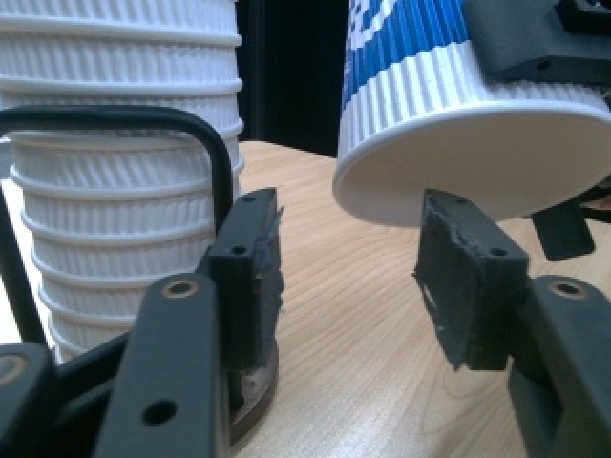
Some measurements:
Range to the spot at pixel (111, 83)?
The camera is 0.114 m from the spot at pixel (111, 83).

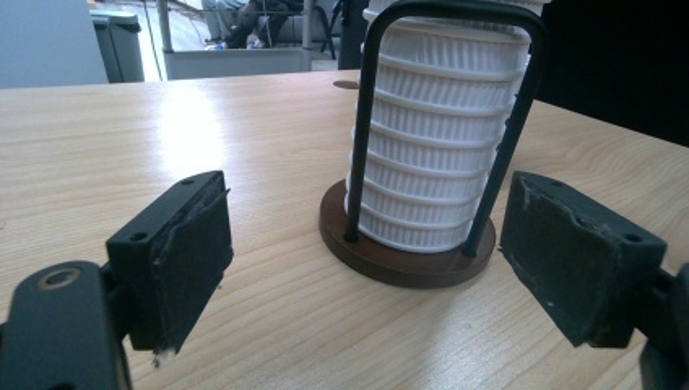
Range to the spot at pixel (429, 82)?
The camera is 0.145 m from the spot at pixel (429, 82).

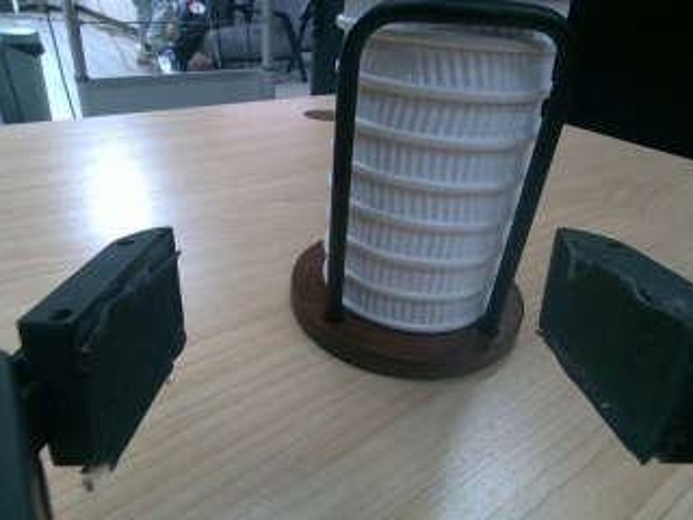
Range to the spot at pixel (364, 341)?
The camera is 0.186 m from the spot at pixel (364, 341).

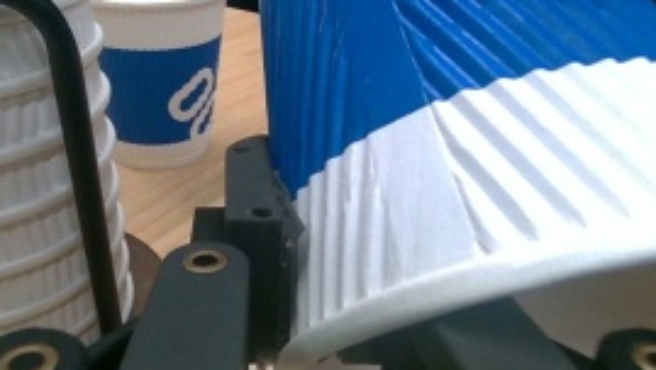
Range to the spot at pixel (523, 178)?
The camera is 0.070 m from the spot at pixel (523, 178).

